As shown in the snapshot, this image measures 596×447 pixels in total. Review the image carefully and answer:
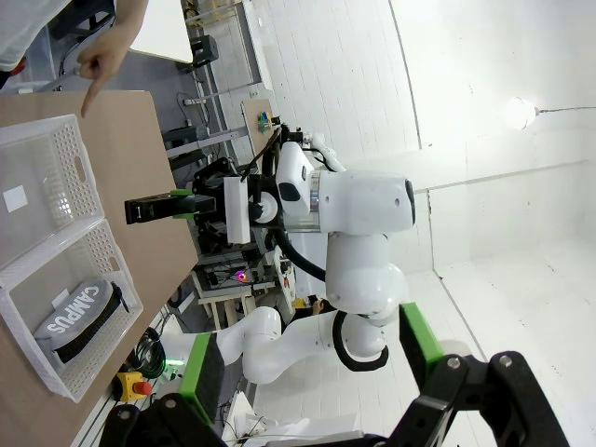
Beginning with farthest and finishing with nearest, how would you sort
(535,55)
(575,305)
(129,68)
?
(535,55) > (575,305) > (129,68)

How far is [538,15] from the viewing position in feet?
9.657

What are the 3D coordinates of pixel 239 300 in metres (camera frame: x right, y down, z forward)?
(-0.568, 0.677, 3.142)

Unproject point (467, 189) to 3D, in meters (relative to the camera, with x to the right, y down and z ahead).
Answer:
(2.174, -0.512, 3.991)

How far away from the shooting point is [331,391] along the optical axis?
2970 mm

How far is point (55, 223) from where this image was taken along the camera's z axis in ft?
1.698

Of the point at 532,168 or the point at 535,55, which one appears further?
the point at 532,168

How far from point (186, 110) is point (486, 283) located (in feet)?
13.239

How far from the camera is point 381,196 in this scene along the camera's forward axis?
411mm

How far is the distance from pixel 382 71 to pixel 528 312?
126.49 inches

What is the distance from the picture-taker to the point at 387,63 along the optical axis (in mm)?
3532

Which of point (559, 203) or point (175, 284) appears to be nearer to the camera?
point (175, 284)

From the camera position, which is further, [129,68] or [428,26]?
[428,26]

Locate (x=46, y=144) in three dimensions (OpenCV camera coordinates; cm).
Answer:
(-48.4, -16.1, 50.4)

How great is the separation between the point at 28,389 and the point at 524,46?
5.030 metres

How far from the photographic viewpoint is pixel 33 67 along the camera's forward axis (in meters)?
1.182

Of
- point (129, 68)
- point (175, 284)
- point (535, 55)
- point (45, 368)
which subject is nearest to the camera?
point (45, 368)

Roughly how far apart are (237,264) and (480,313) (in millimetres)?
2688

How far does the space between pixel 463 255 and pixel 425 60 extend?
103.72 inches

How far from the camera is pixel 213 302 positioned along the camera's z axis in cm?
282.4

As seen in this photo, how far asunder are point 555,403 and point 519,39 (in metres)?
4.084

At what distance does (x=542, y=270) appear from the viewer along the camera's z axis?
3.576 meters

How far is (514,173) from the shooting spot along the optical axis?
12.557 feet
